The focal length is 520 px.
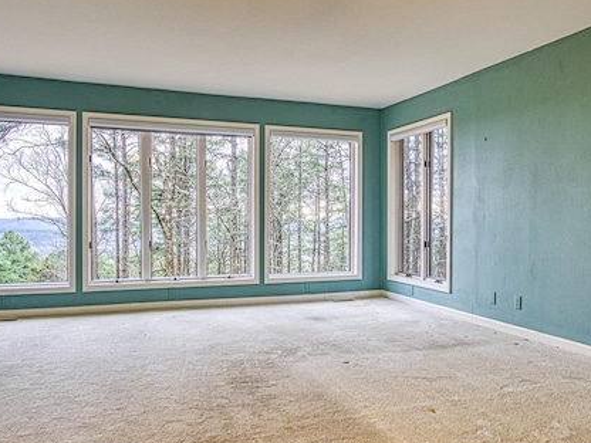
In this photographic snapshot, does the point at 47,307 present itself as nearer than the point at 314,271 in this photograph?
Yes

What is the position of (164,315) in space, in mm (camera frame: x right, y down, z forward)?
(-1388, 1004, 5596)

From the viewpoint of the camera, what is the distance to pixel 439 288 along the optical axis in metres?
5.74

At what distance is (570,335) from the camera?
4.08 metres

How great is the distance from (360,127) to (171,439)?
5199mm

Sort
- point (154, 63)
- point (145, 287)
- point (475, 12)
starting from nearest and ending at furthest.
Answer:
point (475, 12) → point (154, 63) → point (145, 287)

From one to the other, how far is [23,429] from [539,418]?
2.63 m

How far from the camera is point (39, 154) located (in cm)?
579

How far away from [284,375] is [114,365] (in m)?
1.24

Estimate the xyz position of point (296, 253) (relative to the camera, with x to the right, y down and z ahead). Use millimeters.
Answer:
(19, 416, 6755)

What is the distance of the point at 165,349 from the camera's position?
164 inches

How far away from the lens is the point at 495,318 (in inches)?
193

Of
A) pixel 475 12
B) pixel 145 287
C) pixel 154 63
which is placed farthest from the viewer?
pixel 145 287

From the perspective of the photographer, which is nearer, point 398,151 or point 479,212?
point 479,212

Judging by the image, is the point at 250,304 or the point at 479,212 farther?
the point at 250,304

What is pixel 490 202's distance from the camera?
5.01 m

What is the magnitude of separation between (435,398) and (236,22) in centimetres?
300

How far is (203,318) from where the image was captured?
5.45 metres

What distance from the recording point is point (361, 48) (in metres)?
4.50

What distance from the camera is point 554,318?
4226 mm

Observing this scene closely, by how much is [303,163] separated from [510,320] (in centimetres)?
326

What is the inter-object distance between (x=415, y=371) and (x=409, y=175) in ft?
11.6

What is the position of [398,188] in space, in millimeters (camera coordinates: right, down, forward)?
(1372, -443, 6788)
